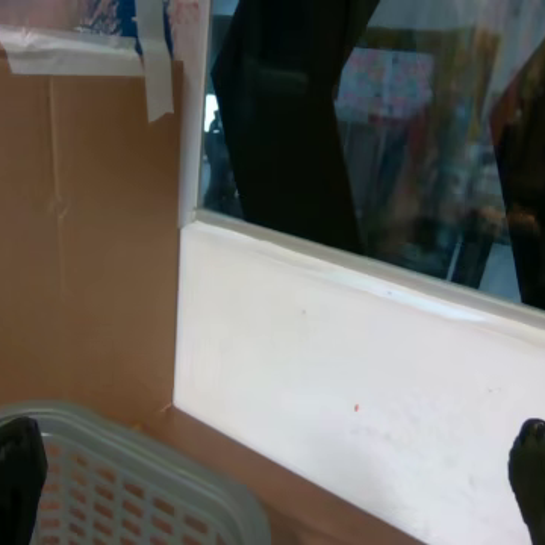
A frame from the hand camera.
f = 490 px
(1) Project the fingertip-to-grey basket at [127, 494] vector onto the approach axis: how long is it in metres?
Solution: 0.245 m
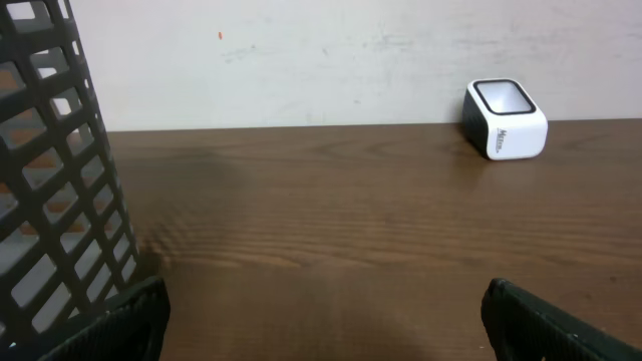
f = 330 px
(2) Project the fingertip-to-grey basket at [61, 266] vector onto the approach axis: how long is it in metres?
Solution: 0.070 m
